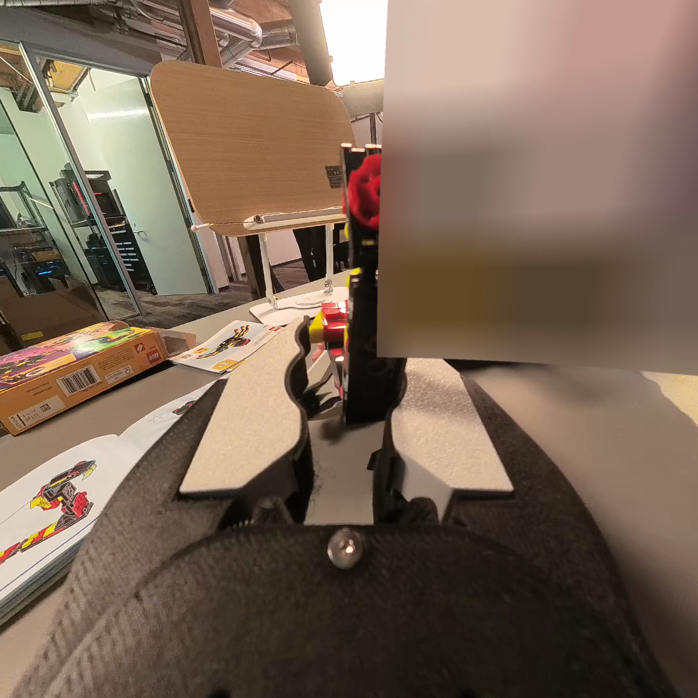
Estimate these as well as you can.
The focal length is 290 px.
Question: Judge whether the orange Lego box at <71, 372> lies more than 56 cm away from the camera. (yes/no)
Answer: no

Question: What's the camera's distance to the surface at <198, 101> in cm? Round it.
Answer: roughly 42 cm

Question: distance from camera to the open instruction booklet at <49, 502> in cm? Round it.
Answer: roughly 19 cm

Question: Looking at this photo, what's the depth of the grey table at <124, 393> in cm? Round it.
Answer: roughly 34 cm

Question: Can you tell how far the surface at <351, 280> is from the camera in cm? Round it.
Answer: roughly 8 cm

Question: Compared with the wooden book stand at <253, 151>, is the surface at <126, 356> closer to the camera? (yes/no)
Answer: yes

